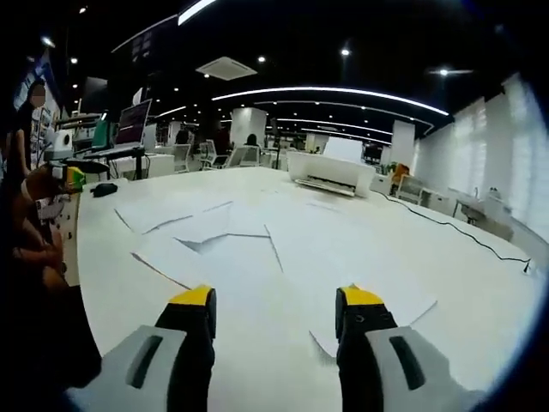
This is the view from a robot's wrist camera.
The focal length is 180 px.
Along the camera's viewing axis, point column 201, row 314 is seven centimetres out.
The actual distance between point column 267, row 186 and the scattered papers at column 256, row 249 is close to forty-four centimetres.
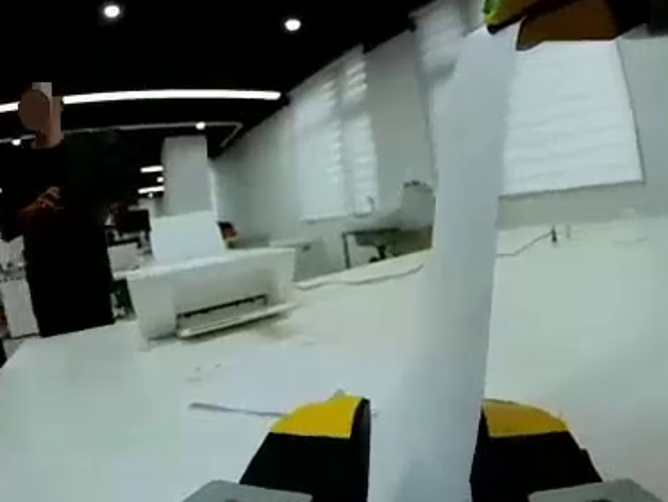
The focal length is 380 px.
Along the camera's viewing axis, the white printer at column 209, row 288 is eighty-five centimetres out.
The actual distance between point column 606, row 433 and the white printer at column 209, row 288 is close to eighty-one centimetres.
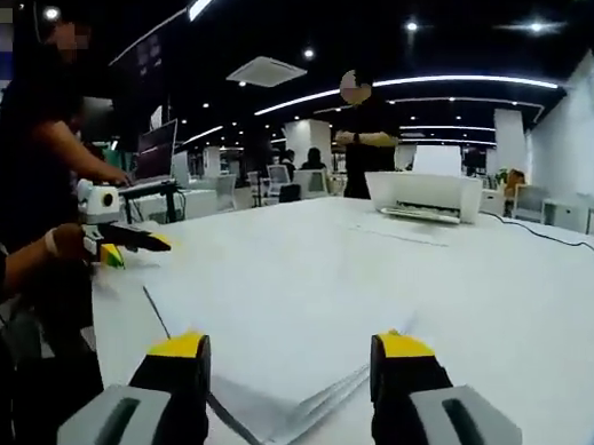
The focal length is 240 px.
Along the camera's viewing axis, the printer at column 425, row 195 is seventy-four centimetres out.
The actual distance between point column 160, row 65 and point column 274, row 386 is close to one hundred eight centimetres.
